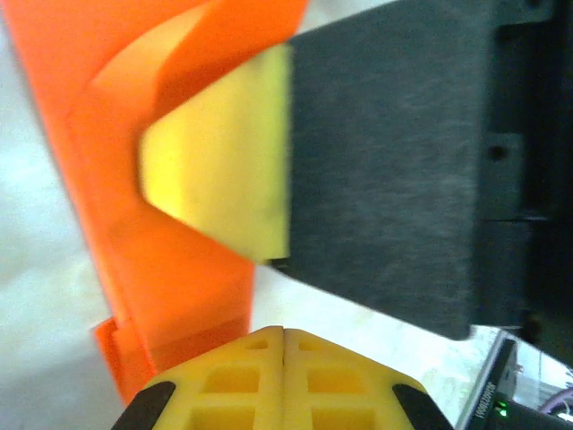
From the viewpoint of this photo, the spot at (527, 102) is 0.061 meters away.
Weighing the orange folds seen at (161, 278) against the spot at (511, 358) for camera distance, the nearer is the orange folds seen at (161, 278).
In this image, the depth of the spot at (365, 376) is roughly 0.066 meters.
The distance from the camera to the spot at (554, 129) is 0.058 meters.
For the spot at (33, 412) versus the spot at (397, 365), the deeper object is the spot at (397, 365).
The distance from the camera to the spot at (514, 129) is 0.061 meters.
